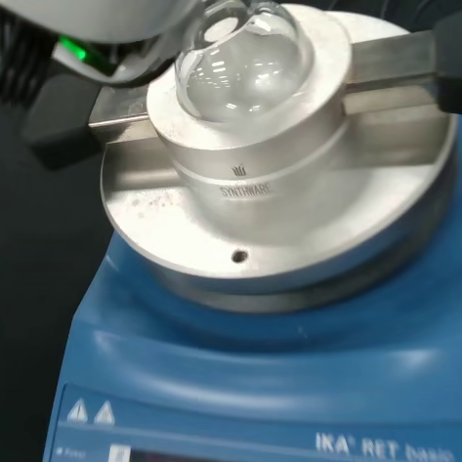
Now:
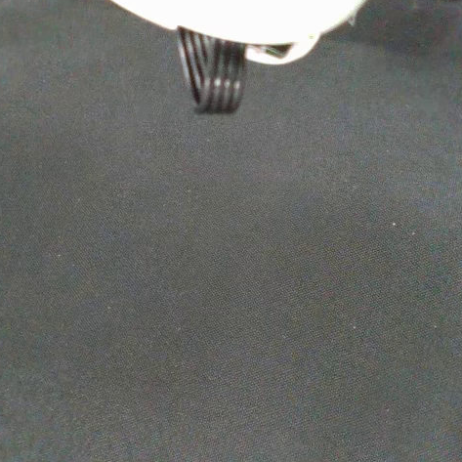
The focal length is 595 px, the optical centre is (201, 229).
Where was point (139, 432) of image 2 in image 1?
out of view
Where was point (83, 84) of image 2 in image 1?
out of view
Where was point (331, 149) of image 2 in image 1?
out of view
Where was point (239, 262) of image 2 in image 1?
out of view
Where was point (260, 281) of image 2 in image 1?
out of view
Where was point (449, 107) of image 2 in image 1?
out of view
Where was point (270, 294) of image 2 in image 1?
out of view
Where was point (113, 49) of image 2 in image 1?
out of view
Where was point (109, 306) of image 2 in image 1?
out of view
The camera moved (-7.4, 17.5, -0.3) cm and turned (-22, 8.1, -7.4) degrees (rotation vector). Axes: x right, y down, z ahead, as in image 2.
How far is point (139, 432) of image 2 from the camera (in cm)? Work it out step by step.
In image 1: out of view, so can't triangulate
Estimated depth ≈ 21.0 cm
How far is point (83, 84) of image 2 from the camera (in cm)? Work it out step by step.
In image 1: out of view, so can't triangulate
Estimated depth ≈ 25.4 cm
